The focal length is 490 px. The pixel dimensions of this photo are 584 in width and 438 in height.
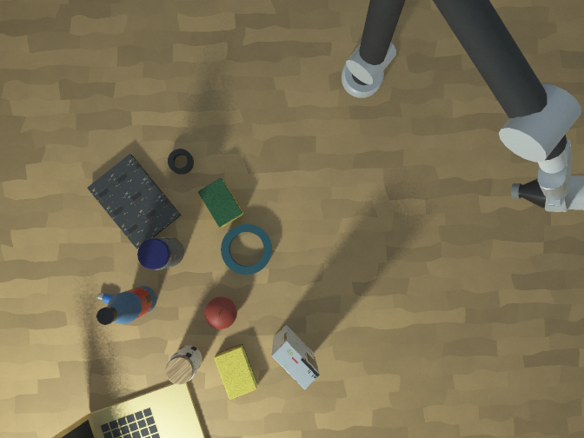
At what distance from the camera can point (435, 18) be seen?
112.4cm

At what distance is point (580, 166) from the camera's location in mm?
1118

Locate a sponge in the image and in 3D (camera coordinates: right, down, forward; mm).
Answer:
[221,202], at (-152, -35, 1058)

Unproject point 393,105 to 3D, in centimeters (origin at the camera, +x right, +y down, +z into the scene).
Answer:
(23.0, -25.8, 111.5)

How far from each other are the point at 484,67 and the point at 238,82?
0.620m

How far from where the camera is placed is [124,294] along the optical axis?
37.22 inches

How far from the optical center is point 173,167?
3.544 feet

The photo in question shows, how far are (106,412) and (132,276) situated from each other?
29.4 centimetres

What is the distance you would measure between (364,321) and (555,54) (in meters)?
0.757

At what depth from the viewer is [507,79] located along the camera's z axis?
2.019 ft

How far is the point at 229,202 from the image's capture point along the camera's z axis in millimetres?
1059

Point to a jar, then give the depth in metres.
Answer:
(160,253), 0.949 metres

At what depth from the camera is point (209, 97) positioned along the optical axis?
1.107 meters

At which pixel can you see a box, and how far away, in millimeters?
(295,357), 916 millimeters

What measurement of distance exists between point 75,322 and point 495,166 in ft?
3.288

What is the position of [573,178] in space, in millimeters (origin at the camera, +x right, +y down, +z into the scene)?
(508, -73, 880)

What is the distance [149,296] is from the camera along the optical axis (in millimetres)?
1039
